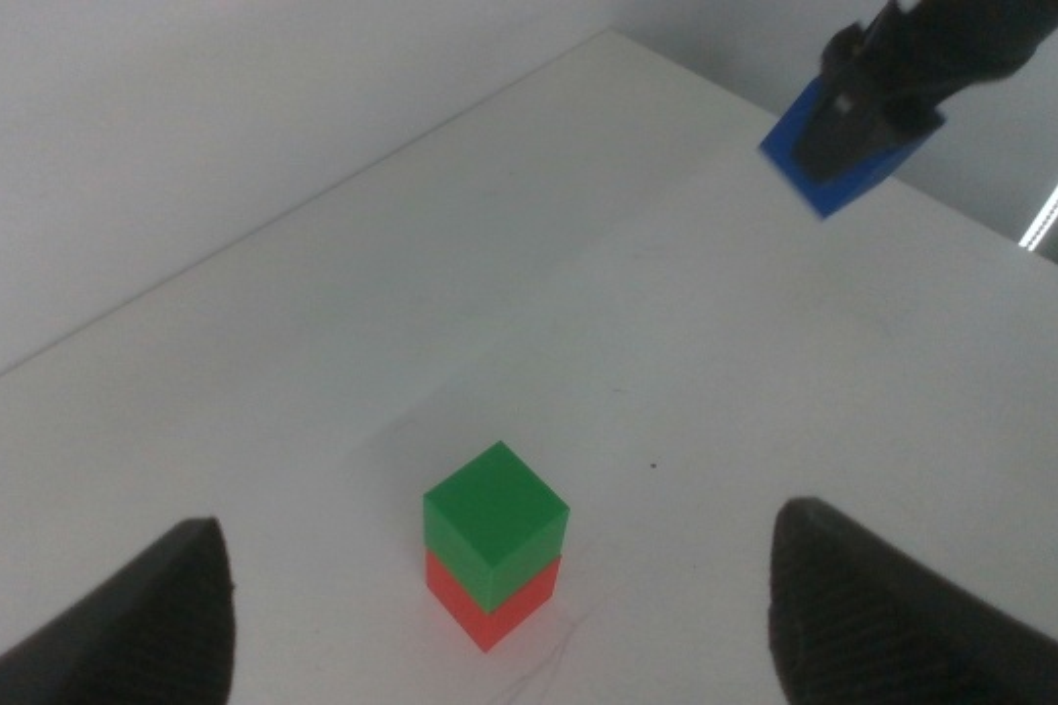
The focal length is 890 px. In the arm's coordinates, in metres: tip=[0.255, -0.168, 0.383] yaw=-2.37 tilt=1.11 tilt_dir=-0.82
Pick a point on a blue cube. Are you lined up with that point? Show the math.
Blue cube: at (823, 196)
Where the gripper would land if it went straight down: below the picture
Error right in the picture ≈ 0.153 m
Error up in the picture ≈ 0.253 m
Picture right, in the arm's axes = (cos(yaw), sin(yaw)) = (cos(-2.37), sin(-2.37)) = (-0.717, -0.697)
Picture up, in the arm's axes = (-sin(yaw), cos(yaw)) = (0.697, -0.717)
Move = error right × picture right + error up × picture up = 0.153 × (-0.717, -0.697) + 0.253 × (0.697, -0.717) = (0.067, -0.288) m
Goal = tip + move = (0.255, -0.168) + (0.067, -0.288) = (0.322, -0.456) m
Length of the move = √(0.067² + (-0.288)²) = 0.296 m
Lined up (within 0.02 m)? 0.296 ≥ 0.02, so no
